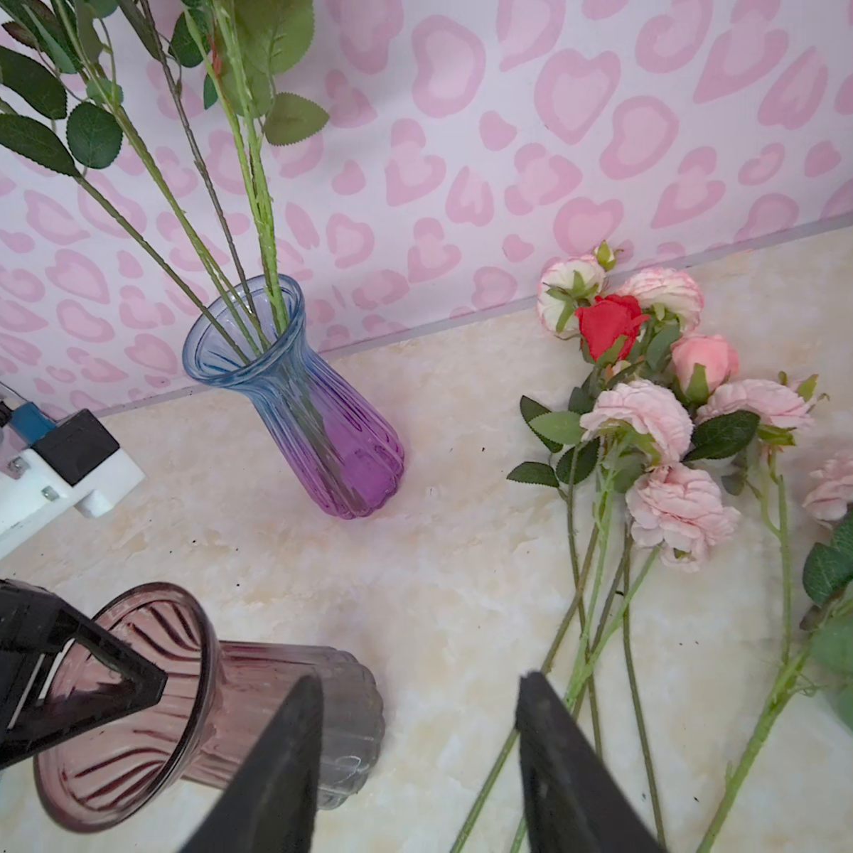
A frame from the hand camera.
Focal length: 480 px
Q1. A guess about which side of the blue-to-purple vase the flower at column 677, row 510 is on turned out correct. Which side was guessed, right or left?
A1. right

Q2. If this shot were printed on clear film and looked at from the front, would the blue-to-purple vase appear on the right or left of the flower at column 677, row 510?
A2. left

